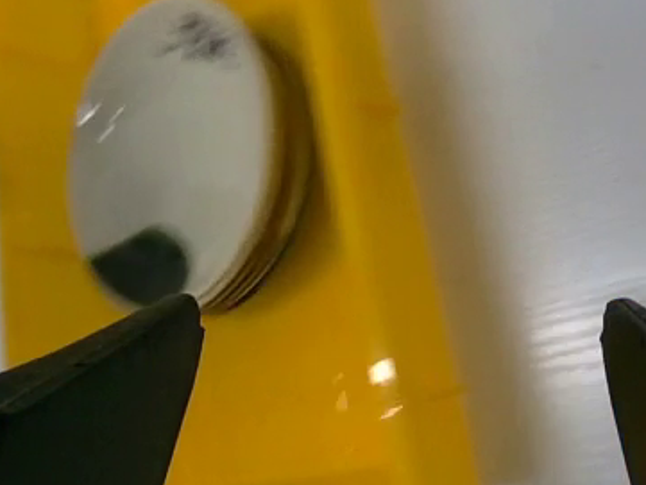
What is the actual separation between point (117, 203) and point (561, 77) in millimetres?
236

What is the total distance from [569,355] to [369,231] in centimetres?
8.9

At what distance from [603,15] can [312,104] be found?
0.477 ft

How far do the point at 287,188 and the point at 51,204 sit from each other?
0.592 ft

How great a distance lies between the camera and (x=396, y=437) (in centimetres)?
23.9

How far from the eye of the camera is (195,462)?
15.03 inches

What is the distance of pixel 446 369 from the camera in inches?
11.02

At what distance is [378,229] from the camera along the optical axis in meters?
0.27

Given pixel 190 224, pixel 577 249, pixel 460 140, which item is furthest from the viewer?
pixel 190 224

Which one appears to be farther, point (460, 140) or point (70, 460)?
point (460, 140)

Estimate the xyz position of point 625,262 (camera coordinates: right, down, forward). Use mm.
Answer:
(111, 7, 245)

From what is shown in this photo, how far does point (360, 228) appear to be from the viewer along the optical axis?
0.26 metres

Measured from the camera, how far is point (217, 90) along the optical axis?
338 mm

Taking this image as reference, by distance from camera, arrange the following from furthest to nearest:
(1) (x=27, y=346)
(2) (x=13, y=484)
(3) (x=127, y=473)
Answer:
(1) (x=27, y=346)
(3) (x=127, y=473)
(2) (x=13, y=484)

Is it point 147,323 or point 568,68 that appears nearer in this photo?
point 147,323

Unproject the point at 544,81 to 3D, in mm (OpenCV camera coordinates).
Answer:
(89, -64, 270)

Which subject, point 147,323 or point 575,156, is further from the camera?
point 575,156

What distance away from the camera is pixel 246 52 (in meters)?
0.32

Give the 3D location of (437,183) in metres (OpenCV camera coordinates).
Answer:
(0.050, -0.026, 0.300)

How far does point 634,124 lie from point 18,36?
0.38 meters

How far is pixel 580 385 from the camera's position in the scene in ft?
0.83

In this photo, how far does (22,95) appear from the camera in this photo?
449 millimetres

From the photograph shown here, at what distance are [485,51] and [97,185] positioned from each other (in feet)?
0.72
